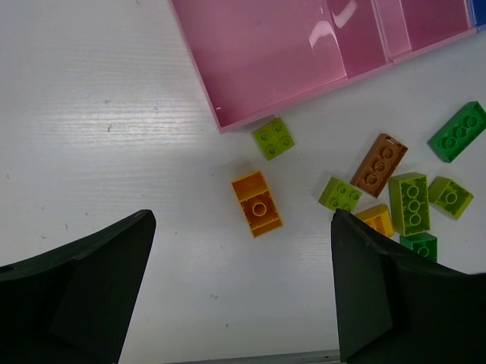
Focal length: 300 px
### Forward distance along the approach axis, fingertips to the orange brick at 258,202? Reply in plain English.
Still 8 centimeters.

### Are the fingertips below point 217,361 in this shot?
No.

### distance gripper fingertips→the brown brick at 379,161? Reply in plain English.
23 centimeters.

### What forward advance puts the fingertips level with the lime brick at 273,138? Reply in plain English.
Approximately 14 centimeters.

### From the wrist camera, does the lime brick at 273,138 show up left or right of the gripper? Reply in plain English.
That's right.

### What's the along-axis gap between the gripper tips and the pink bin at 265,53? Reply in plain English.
20 centimeters along the approach axis.

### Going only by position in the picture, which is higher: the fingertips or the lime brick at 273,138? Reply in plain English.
In the picture, the lime brick at 273,138 appears higher than the fingertips.

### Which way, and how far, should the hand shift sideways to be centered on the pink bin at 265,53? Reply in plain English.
For the pink bin at 265,53: 3 centimeters to the right.

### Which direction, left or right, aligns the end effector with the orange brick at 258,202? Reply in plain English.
Going by the photo, right.

